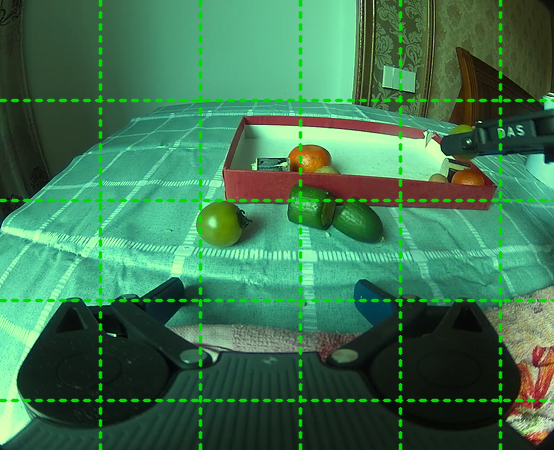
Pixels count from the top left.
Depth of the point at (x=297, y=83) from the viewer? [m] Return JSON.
{"answer_m": 0.834}
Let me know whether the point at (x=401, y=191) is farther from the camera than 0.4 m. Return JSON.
{"answer": false}
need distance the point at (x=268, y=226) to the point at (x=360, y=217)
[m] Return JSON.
{"answer_m": 0.073}
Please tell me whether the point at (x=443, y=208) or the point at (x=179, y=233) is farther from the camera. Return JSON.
{"answer": "point at (x=443, y=208)"}
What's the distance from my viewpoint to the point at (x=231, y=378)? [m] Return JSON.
{"answer_m": 0.052}
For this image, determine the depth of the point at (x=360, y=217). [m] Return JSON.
{"answer_m": 0.183}
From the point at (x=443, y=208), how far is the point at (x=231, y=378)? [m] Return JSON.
{"answer_m": 0.271}
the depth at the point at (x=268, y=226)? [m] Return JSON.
{"answer_m": 0.207}
